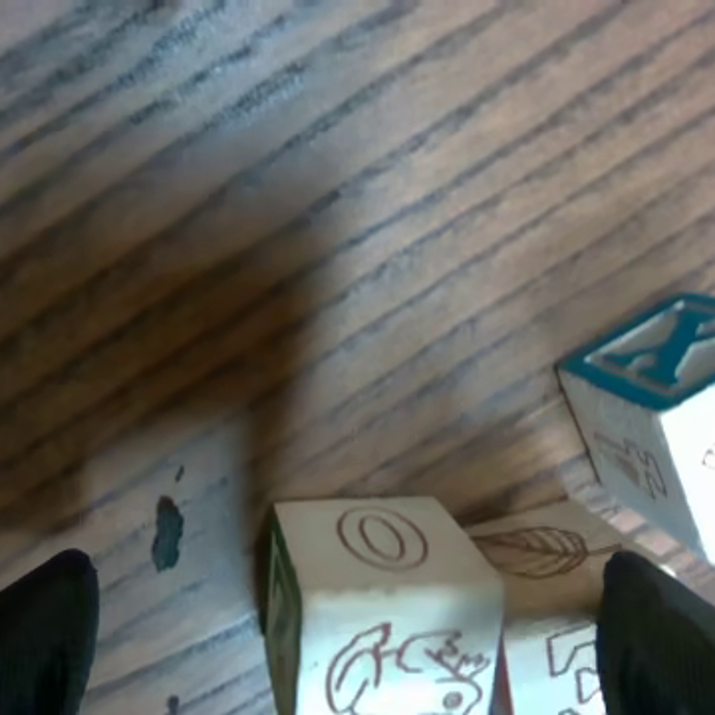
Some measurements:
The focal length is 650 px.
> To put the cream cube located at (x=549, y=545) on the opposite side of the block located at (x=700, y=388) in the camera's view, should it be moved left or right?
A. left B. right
B
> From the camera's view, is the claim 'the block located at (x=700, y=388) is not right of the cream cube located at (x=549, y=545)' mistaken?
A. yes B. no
A
